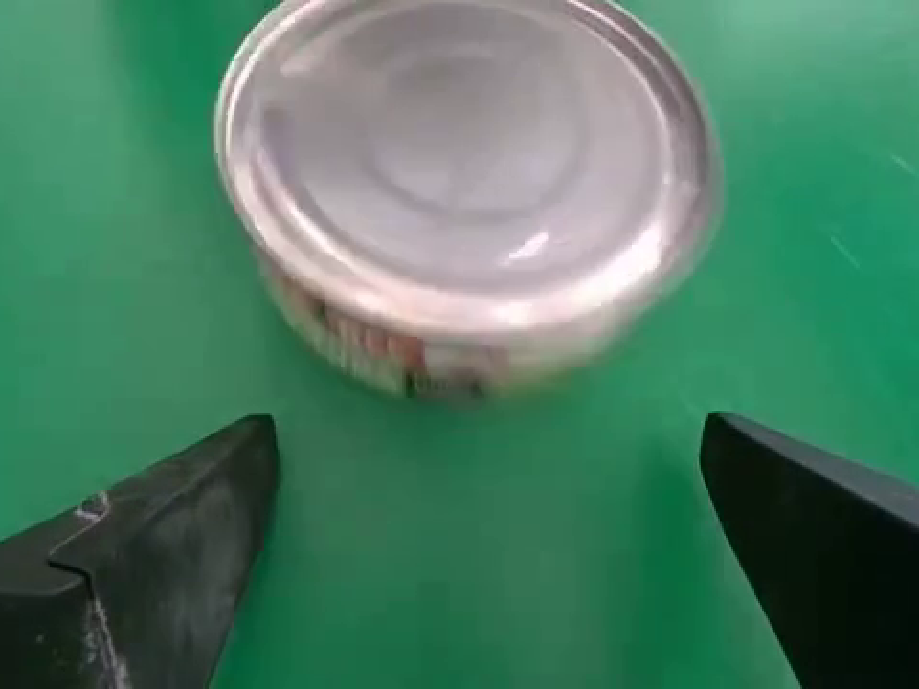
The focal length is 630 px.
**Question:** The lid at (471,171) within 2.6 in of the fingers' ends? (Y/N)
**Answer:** Y

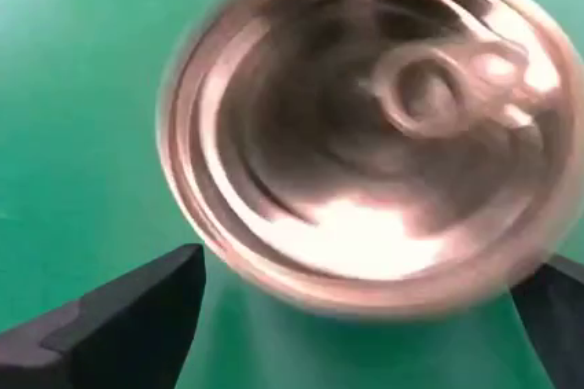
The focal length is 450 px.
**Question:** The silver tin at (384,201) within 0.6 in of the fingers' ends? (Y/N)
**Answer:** N

